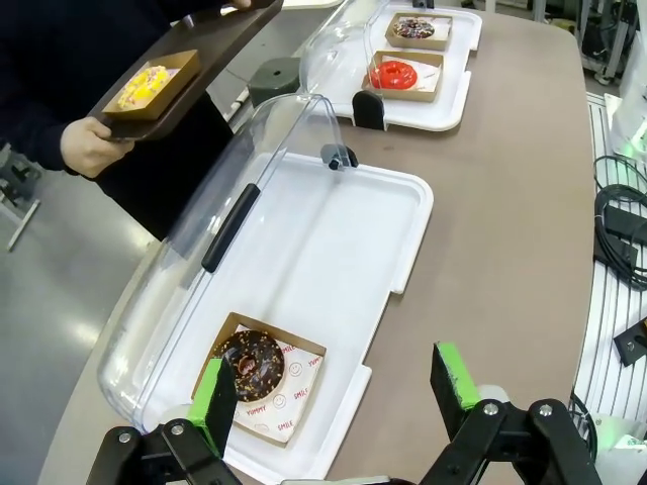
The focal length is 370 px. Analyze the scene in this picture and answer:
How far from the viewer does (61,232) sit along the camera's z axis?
2.05m

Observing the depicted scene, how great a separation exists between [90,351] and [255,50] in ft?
7.50

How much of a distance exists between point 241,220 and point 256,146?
10.8 cm

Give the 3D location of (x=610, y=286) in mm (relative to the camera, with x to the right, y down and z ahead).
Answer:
(532, 72, 527)

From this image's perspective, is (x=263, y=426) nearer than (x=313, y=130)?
Yes

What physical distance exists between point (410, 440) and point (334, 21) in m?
0.62

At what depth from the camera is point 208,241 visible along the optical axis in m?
0.34

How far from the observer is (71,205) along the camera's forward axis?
85.06 inches

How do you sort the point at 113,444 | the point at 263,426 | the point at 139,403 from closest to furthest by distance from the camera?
the point at 113,444
the point at 139,403
the point at 263,426

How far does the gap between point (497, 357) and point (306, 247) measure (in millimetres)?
300

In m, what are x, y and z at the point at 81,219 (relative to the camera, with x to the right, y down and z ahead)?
(-1.592, -0.182, 2.050)

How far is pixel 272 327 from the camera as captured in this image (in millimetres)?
447

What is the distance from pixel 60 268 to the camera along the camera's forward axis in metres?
1.89

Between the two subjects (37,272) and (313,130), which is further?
(37,272)

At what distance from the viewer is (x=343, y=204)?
1.791 feet

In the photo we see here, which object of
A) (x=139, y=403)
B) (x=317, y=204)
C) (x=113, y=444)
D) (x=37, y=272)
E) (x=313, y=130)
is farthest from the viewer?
(x=37, y=272)

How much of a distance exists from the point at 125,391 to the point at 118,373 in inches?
0.87

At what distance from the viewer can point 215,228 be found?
13.47 inches

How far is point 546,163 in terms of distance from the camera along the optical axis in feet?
1.68

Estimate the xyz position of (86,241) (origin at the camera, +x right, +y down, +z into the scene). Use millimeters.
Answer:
(-1460, -33, 1941)

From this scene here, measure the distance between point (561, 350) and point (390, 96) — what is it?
506 millimetres

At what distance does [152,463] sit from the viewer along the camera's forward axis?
0.08 metres

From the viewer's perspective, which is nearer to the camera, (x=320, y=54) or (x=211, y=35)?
(x=211, y=35)
